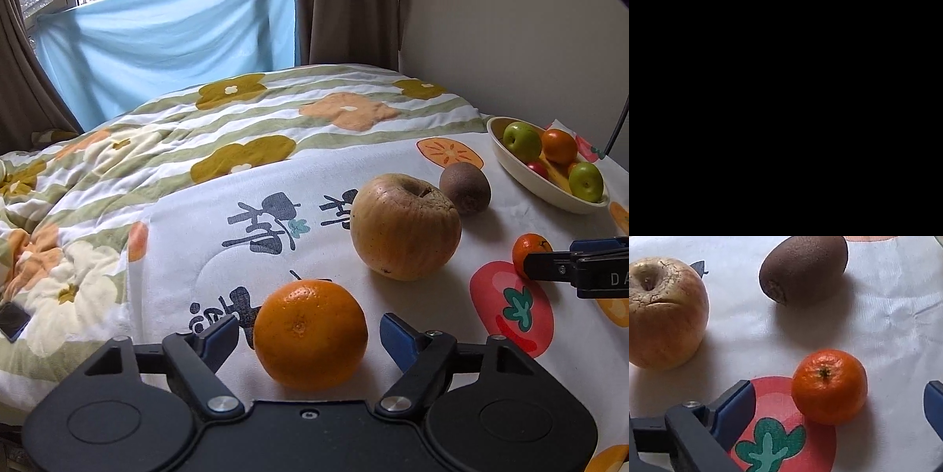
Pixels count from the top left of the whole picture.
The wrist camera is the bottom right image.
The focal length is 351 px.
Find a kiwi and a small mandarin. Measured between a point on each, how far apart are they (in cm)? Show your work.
Kiwi: pixel (803, 272), depth ~ 22.0 cm
Small mandarin: pixel (829, 386), depth ~ 16.5 cm
Offset across the image ~ 6.2 cm
Depth offset = 22.0 - 16.5 = 5.5 cm
Total distance = sqrt(offset across the image**2 + depth offset**2) = sqrt(6.2**2 + 5.5**2) = 8.3 cm
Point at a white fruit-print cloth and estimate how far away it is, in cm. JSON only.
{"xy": [903, 320], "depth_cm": 21.8}
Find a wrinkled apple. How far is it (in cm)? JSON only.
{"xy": [654, 311], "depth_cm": 17.7}
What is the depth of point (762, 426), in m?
0.184
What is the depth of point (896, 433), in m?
0.172
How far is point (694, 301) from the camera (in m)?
0.196
